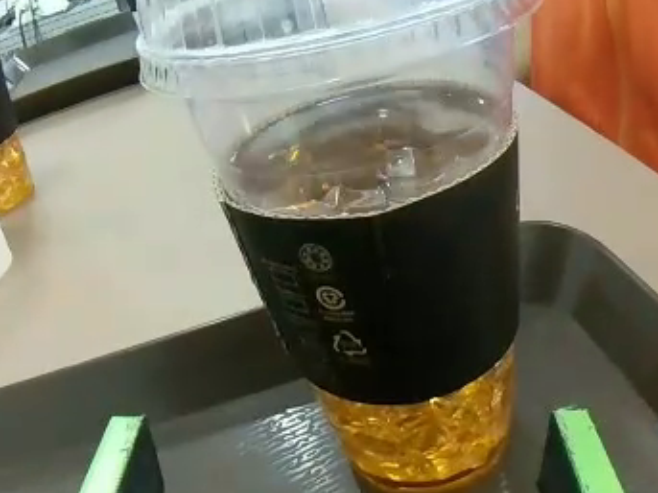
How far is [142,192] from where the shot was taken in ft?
1.50

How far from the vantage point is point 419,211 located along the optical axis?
141 mm

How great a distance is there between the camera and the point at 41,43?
2.890 ft

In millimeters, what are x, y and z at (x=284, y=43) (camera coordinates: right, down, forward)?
(-8, -36, 120)

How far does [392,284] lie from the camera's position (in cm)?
15.0

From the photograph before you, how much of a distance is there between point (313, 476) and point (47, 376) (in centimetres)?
11.5

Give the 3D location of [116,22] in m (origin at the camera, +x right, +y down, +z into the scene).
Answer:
(-0.295, -0.306, 0.893)

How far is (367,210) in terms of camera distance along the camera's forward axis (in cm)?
14.0

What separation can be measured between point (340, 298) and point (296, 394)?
0.389ft

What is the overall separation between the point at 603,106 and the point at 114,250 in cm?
34.6

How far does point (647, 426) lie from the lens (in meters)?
0.21

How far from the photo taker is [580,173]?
352 mm

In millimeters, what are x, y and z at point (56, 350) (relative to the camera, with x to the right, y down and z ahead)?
(-136, 52, 327)

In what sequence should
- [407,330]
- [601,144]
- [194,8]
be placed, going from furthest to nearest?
1. [601,144]
2. [407,330]
3. [194,8]

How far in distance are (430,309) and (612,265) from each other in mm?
119

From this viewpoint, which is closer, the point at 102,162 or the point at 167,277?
the point at 167,277

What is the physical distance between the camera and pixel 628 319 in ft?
0.76

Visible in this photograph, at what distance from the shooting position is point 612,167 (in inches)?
13.73

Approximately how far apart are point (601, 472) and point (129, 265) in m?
0.32

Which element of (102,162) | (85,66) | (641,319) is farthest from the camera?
(85,66)

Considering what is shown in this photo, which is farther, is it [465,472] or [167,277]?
[167,277]

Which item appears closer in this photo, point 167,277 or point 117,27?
point 167,277

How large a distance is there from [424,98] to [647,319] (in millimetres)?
141
